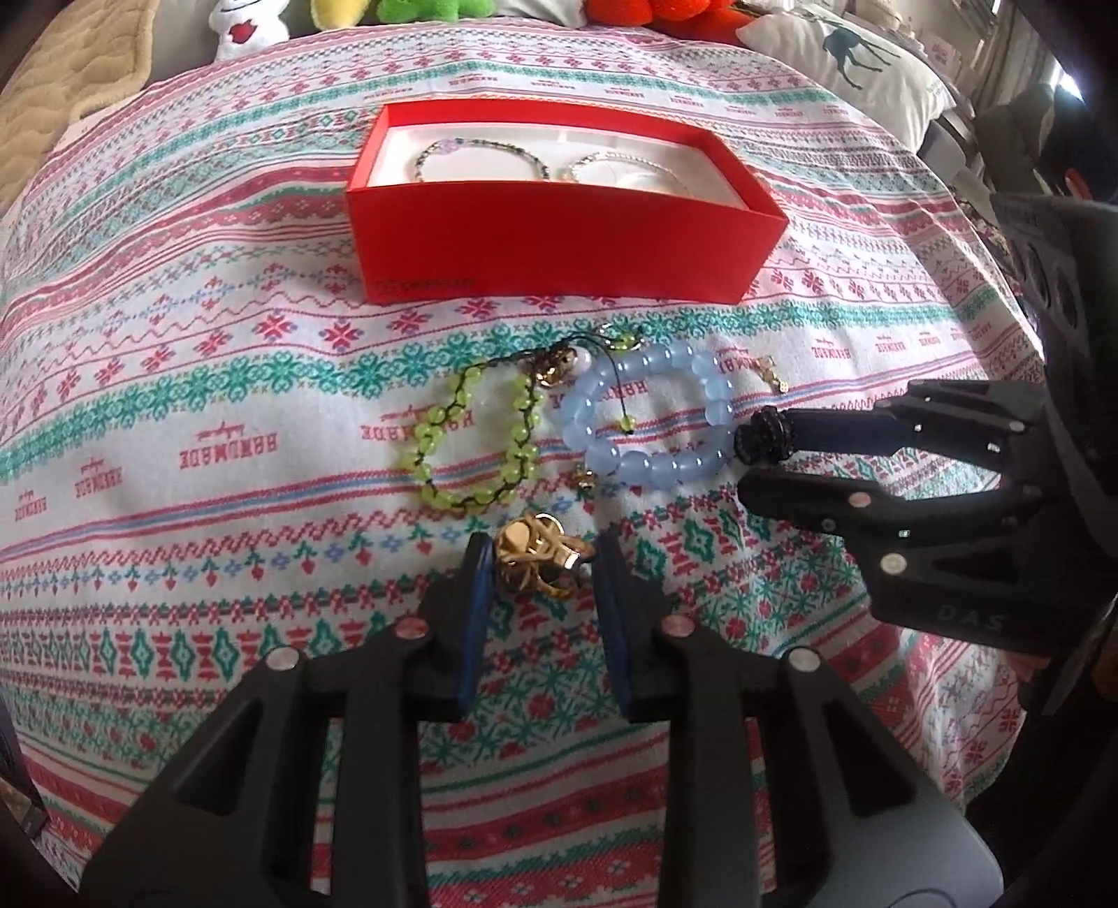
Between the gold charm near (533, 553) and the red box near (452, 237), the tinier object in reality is the gold charm.
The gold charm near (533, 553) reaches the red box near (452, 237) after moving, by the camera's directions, 3.0 cm to the left, 10.5 cm up and 2.6 cm forward.
